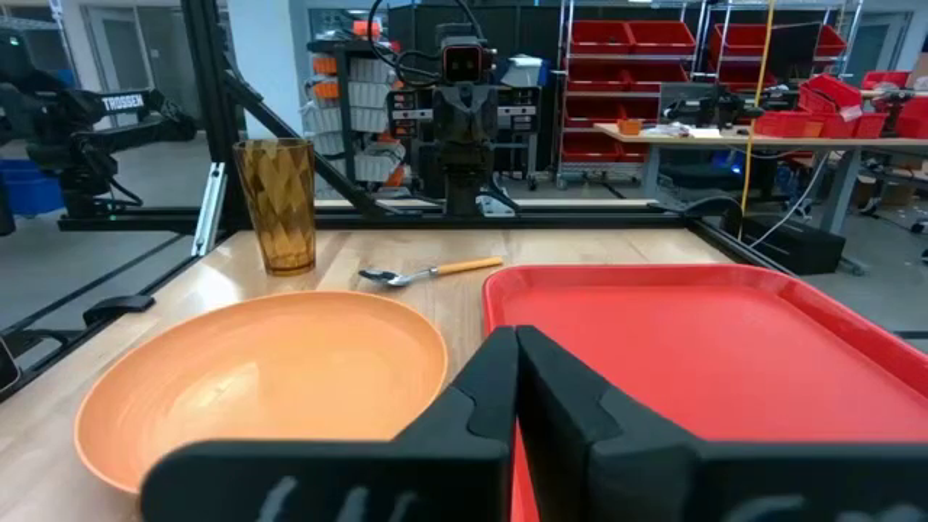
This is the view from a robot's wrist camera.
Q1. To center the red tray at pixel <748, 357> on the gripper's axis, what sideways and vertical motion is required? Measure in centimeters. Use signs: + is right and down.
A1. [23.6, 16.4]

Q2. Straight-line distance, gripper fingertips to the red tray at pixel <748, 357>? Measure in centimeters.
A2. 38.4

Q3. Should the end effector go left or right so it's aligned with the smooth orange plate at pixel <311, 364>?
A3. left

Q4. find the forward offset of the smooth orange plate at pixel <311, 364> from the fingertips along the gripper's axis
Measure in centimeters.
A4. 24.4

